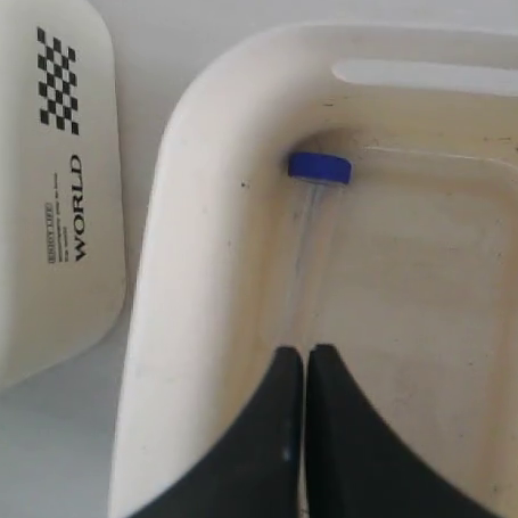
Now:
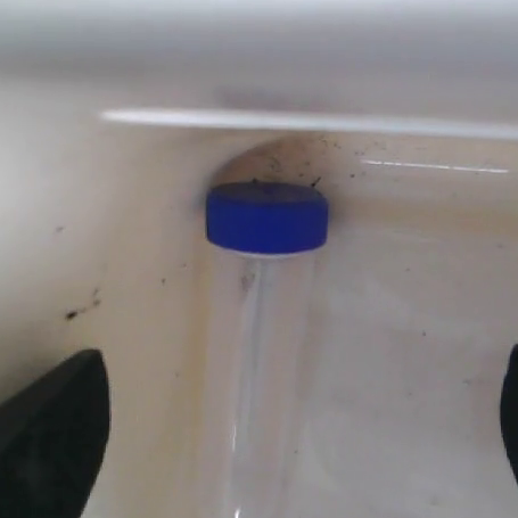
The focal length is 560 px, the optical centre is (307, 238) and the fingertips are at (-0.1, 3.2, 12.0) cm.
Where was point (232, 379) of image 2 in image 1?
[291, 255]
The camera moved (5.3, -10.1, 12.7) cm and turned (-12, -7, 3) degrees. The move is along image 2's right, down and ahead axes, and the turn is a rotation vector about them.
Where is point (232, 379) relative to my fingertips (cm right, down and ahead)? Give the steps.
Match in image 1: (291, 255)
Lens distortion: small
Corrected for the turn = (291, 255) rotated by (12, 7, -3) degrees = (358, 135)
Parallax in y = 135 - 379 = -244 px
Pixels from centre = 135 - 238 = -103 px
Depth = (focal length · move down - pixels from centre · move ahead) / parallax = (560 · (-10.1) - (-103) · 12.7) / (-244) = (-5656 - (-1308.1)) / (-244) = -4347.9 / (-244) = 17.8 cm
Right of the camera = (x - centre x) · depth / focal length = (232 - 307) · 17.8 / 560 = -2.4 cm
Down from the camera = (y - centre y) · depth / focal length = (379 - 238) · 17.8 / 560 = 4.5 cm
From the fingertips = (right, down, depth) - fingertips = (-2.4, 4.5, 17.8) - (-0.1, 3.2, 12.0) = (-2.3, 1.3, 5.8) cm
Between the fingers? no
